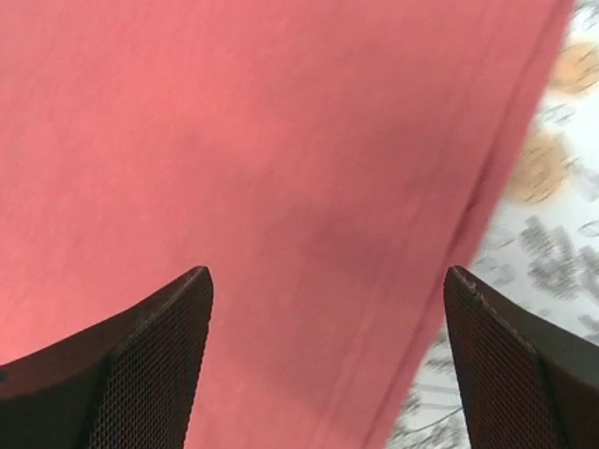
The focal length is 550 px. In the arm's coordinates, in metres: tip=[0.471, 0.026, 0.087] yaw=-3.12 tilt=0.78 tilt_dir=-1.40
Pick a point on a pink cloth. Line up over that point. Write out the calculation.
Pink cloth: at (267, 75)
Spot straight below the gripper: (356, 238)
Offset right in the picture ≈ -0.036 m
Offset up in the picture ≈ 0.065 m
Picture right, in the arm's axes = (cos(yaw), sin(yaw)) = (cos(-3.12), sin(-3.12)) = (-1.000, -0.022)
Picture up, in the arm's axes = (-sin(yaw), cos(yaw)) = (0.022, -1.000)
Move = offset right × picture right + offset up × picture up = -0.036 × (-1.000, -0.022) + 0.065 × (0.022, -1.000) = (0.037, -0.064) m
Target = tip + move = (0.471, 0.026) + (0.037, -0.064) = (0.508, -0.038) m
Length of the move = √(0.037² + (-0.064)²) = 0.074 m
Lined up before the move (within 0.02 m)? 0.074 ≥ 0.02, so no
